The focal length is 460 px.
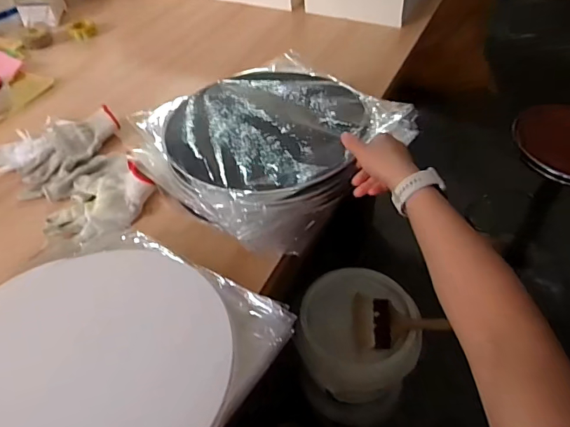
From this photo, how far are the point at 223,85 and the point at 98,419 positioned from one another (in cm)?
53.6

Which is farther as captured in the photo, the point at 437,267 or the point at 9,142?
the point at 9,142

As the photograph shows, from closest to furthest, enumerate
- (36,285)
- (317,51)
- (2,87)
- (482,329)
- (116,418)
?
(482,329) < (116,418) < (36,285) < (2,87) < (317,51)

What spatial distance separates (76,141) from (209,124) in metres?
0.289

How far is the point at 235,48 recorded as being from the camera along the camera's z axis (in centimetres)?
107.6

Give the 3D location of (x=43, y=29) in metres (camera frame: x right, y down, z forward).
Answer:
(-0.598, -0.455, 1.130)

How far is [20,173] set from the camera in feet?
2.572

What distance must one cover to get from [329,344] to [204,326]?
1.602 ft

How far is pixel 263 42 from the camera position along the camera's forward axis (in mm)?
1094

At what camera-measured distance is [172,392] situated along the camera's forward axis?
0.481 metres

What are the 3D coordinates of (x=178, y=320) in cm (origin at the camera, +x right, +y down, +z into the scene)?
(-12.4, 12.5, 53.2)

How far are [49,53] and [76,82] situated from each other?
0.158 m

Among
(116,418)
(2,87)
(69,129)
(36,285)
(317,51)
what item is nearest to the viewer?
(116,418)

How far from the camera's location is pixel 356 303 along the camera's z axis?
976 millimetres

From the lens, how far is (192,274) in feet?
1.839

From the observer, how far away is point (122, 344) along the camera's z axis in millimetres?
516

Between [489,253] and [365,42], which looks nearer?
[489,253]

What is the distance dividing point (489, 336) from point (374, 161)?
240mm

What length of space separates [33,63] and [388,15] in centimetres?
85.6

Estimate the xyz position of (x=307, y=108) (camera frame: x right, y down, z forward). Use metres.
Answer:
(0.035, -0.163, 0.710)

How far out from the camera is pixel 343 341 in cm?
95.6

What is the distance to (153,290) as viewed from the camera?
1.820ft
